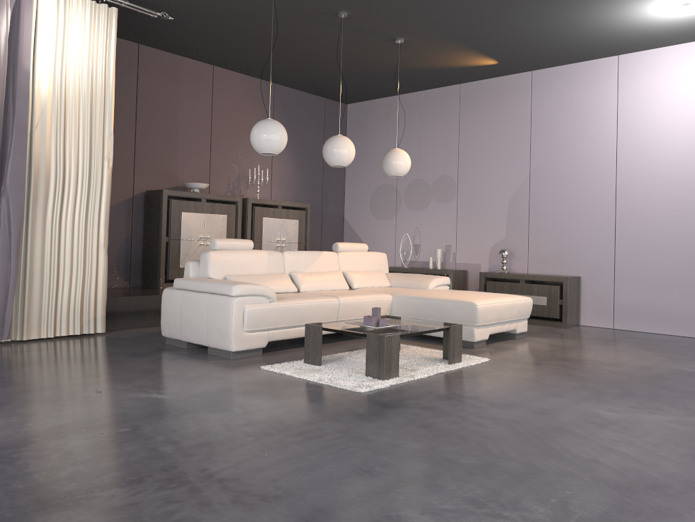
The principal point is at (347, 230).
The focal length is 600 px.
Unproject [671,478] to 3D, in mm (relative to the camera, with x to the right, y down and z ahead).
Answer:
(1203, 915, 2231)

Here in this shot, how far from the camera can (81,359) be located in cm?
409

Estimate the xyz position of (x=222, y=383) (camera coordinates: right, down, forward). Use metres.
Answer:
(-0.73, 0.89, 3.52)

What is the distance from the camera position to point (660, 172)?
629 cm

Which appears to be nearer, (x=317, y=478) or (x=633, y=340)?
(x=317, y=478)

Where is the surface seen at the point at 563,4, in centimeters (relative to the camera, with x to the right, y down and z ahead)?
(190, -199, 529)

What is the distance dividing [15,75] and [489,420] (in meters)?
4.14

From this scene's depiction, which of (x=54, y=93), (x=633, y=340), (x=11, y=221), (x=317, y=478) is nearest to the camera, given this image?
(x=317, y=478)

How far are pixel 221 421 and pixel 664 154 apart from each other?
18.0ft

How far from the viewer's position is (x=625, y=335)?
6077 mm

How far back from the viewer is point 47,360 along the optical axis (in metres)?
4.03

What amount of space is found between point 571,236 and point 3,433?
5978mm

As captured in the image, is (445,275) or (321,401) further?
(445,275)

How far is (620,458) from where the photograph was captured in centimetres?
243

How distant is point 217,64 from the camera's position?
291 inches

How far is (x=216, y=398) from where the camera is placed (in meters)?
3.18

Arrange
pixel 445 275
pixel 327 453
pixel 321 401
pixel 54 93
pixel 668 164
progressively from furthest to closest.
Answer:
pixel 445 275
pixel 668 164
pixel 54 93
pixel 321 401
pixel 327 453

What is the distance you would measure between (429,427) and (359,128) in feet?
22.3

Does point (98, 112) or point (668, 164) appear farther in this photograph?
point (668, 164)

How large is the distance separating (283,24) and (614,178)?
3909 mm

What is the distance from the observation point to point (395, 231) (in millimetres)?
8575

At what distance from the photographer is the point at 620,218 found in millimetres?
6542

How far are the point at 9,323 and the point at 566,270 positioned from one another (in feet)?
18.4
